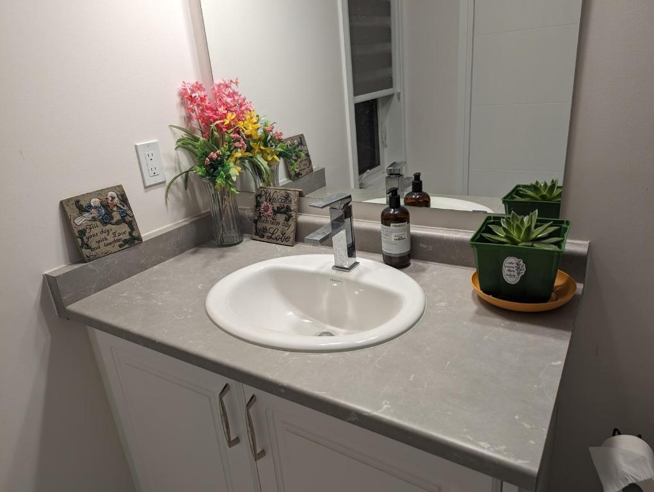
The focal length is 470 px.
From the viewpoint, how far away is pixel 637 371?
1052mm

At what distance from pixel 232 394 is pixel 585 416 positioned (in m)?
0.85

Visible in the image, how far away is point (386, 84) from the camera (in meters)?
1.15

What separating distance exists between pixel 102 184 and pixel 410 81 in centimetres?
83

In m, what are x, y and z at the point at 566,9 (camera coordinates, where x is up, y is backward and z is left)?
(0.46, -0.92, -0.47)

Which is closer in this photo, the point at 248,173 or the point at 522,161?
the point at 522,161

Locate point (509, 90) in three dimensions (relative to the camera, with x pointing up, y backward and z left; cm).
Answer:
(34, -101, -40)

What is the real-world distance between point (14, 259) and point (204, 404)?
1.83ft

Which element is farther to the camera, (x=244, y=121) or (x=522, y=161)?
(x=244, y=121)

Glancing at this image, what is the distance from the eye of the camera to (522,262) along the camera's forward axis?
91cm

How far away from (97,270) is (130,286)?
0.09 meters

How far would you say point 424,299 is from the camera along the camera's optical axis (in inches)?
39.7

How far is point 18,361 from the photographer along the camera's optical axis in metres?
1.13

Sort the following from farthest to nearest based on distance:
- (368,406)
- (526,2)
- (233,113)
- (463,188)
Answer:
(233,113) > (463,188) > (526,2) > (368,406)

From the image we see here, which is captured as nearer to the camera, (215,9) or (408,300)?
(408,300)

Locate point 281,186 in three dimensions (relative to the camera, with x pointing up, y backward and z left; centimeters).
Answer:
(19, -146, 14)

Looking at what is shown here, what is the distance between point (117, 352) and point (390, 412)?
2.67ft

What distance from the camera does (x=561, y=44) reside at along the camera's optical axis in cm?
94

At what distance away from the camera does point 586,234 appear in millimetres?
1018

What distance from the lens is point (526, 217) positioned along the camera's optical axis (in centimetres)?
101

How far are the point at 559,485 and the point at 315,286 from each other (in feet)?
2.71

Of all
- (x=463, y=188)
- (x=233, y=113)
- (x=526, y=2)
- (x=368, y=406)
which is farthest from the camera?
(x=233, y=113)

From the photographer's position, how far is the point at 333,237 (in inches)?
45.9
